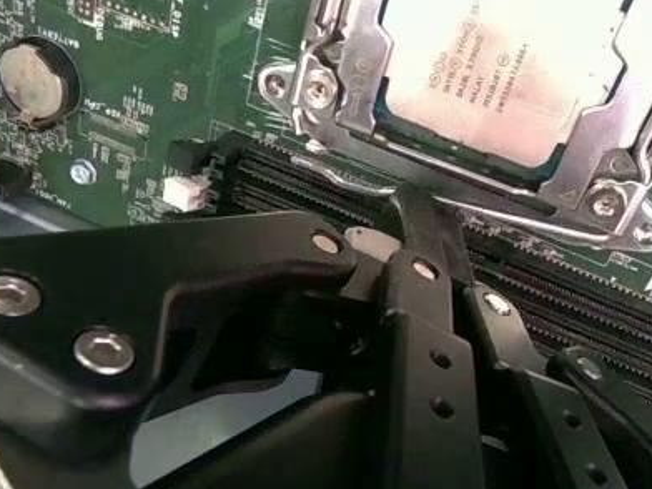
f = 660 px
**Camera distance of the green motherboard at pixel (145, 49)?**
About 17.4 centimetres.

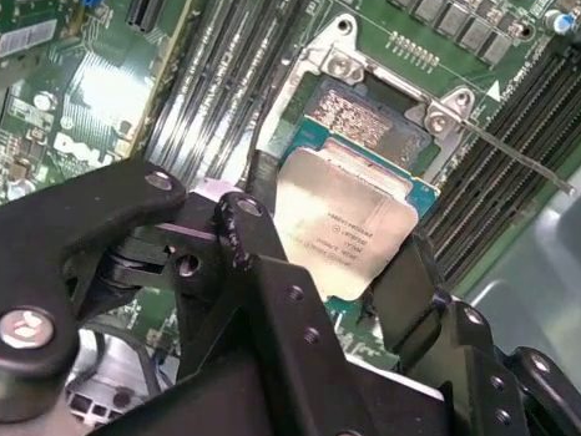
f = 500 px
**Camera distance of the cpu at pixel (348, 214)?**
About 14.4 centimetres.

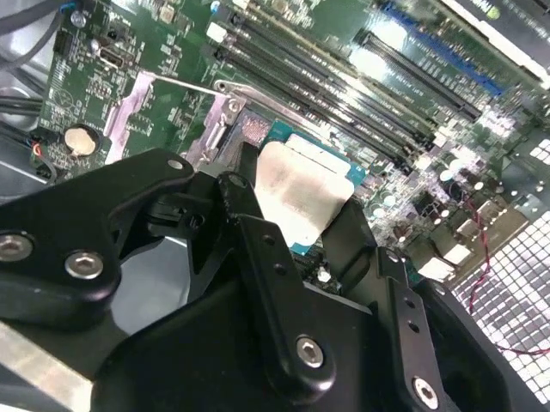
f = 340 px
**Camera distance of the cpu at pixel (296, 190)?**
About 14.0 centimetres.

